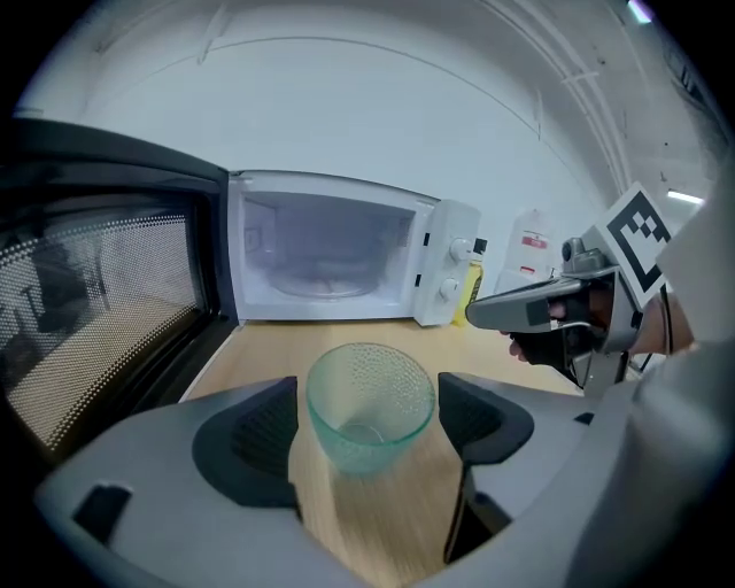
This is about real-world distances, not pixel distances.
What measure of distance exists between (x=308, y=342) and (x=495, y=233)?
54.49 inches

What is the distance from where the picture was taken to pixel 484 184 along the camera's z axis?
2.981 ft

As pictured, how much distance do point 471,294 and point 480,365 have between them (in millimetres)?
158

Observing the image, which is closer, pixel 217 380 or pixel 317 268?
pixel 217 380

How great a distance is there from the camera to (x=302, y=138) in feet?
2.122

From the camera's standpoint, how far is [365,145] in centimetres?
72.7

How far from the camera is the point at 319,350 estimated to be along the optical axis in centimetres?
24.8

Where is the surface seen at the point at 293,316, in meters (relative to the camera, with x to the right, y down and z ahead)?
(-0.128, 0.040, 0.281)

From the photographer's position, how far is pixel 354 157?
0.742m

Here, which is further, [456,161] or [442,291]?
[456,161]

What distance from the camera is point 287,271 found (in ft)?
1.378

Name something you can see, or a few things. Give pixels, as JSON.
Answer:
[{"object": "open door", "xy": [92, 309]}, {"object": "clear greenish glass cup", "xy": [371, 402]}]

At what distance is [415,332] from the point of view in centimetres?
32.7

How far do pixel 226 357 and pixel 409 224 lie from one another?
359mm

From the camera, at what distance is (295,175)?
0.203m

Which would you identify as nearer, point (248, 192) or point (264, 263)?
point (248, 192)

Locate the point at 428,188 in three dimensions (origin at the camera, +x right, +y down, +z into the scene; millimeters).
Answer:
(342, -593, 869)

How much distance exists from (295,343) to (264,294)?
0.108m
